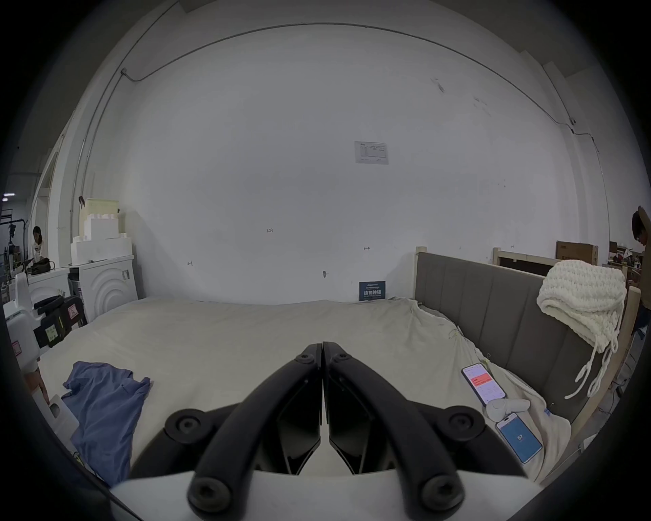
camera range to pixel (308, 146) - 111.5 centimeters
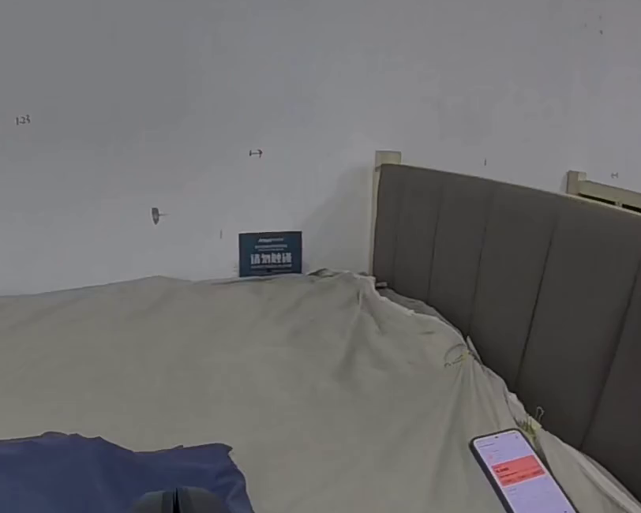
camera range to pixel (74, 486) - 37.4 centimeters
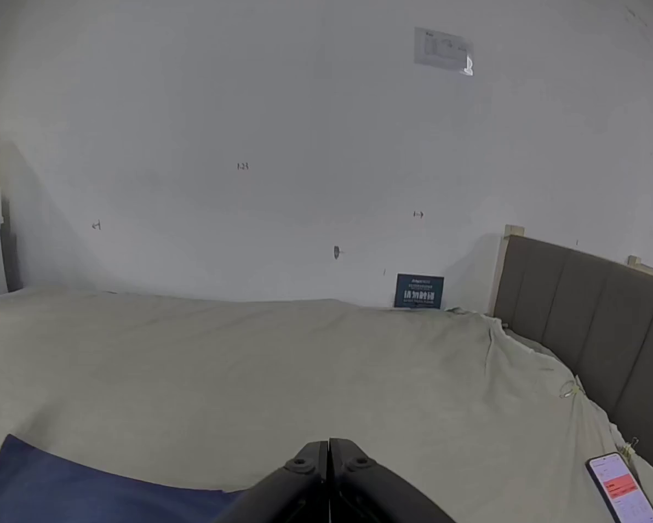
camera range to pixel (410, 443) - 39.7 centimeters
